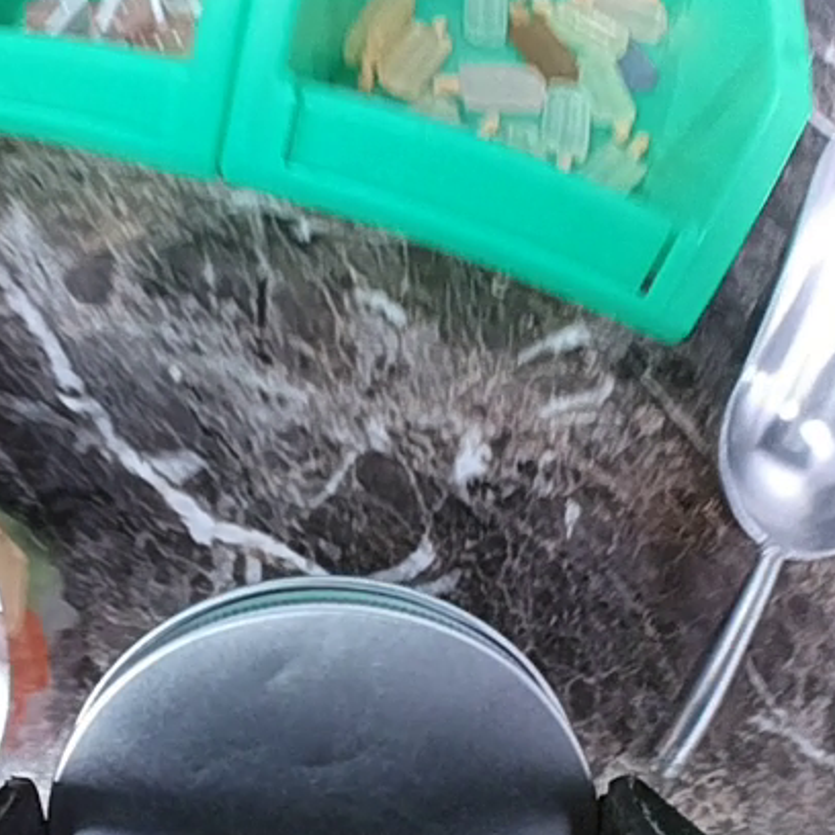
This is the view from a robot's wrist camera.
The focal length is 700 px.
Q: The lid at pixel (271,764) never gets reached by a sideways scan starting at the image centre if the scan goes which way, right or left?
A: Right
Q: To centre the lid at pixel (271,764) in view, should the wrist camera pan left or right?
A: Left
